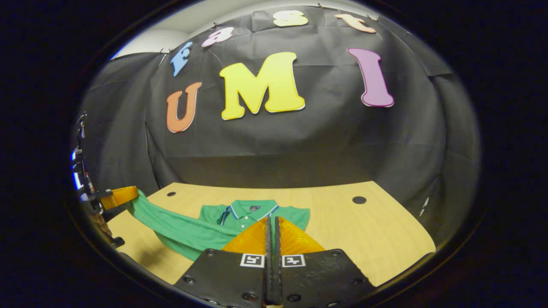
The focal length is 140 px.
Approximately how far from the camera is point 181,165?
2.041 feet

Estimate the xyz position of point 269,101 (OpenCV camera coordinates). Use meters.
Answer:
(-0.019, -0.241, 0.477)

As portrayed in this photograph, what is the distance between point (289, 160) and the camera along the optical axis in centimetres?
51.9

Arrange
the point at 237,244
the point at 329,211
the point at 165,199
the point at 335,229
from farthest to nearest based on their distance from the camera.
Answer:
the point at 165,199 > the point at 329,211 > the point at 335,229 > the point at 237,244

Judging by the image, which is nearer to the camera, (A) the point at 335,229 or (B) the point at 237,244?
(B) the point at 237,244

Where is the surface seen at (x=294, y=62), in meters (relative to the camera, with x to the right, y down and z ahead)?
(0.080, -0.433, 0.421)

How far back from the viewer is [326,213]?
1.226ft

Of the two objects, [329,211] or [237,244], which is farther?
[329,211]

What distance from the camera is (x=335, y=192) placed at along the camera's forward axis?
1.594 feet

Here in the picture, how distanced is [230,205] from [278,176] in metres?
0.228

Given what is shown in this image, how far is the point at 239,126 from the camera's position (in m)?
0.518

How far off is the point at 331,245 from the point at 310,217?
0.134m

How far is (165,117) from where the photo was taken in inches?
24.29

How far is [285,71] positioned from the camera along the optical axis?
43.9 cm

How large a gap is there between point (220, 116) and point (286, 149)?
32.0cm

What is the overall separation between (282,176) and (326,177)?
182 mm

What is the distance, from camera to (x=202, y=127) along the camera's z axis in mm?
553

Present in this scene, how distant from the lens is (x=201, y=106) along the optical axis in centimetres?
54.3

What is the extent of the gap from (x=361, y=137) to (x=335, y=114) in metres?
0.140

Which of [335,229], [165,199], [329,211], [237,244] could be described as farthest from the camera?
[165,199]

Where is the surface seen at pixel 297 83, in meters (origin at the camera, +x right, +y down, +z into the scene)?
(0.085, -0.314, 0.440)

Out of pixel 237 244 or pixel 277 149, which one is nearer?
pixel 237 244

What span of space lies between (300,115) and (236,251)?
1.565 ft
